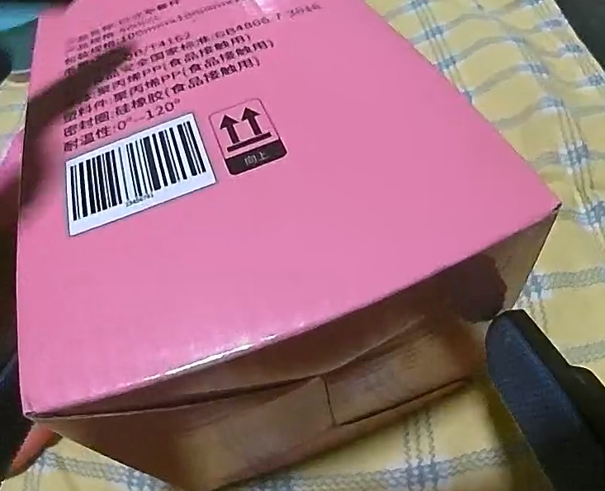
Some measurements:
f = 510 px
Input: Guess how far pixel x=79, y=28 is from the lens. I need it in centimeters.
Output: I'd say 13.8 centimeters.
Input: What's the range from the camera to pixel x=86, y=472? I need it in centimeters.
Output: Somewhere near 16.5 centimeters.
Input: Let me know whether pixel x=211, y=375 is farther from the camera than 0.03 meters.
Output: Yes
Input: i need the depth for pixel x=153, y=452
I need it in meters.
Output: The camera is 0.103 meters from pixel x=153, y=452.
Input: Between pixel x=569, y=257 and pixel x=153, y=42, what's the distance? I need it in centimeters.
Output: ~16.9 centimeters
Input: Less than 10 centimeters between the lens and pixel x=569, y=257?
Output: No
